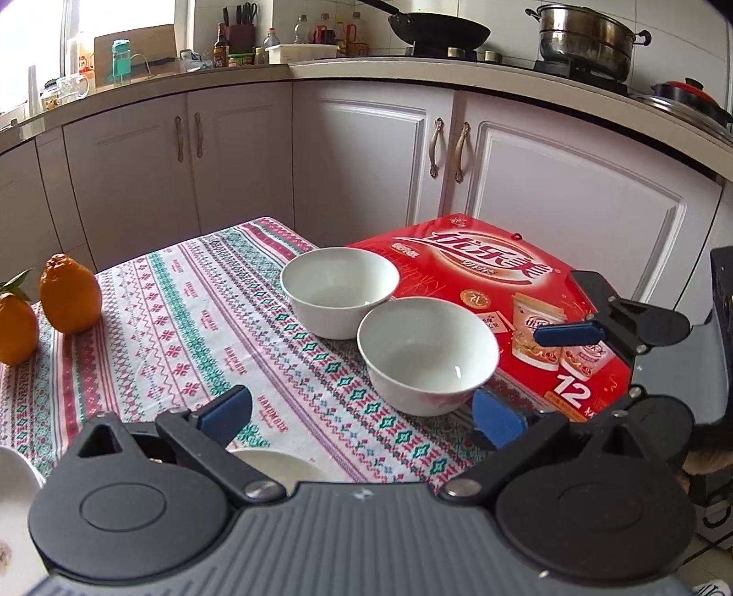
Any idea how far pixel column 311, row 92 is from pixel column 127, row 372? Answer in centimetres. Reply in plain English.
Roughly 99.1 cm in a straight line.

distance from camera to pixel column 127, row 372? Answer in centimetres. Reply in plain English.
Pixel column 127, row 372 sits about 26.5 cm away.

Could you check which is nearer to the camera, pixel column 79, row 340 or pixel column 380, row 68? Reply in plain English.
Pixel column 79, row 340 is closer to the camera.

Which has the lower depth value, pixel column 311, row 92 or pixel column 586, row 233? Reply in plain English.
Looks like pixel column 586, row 233.

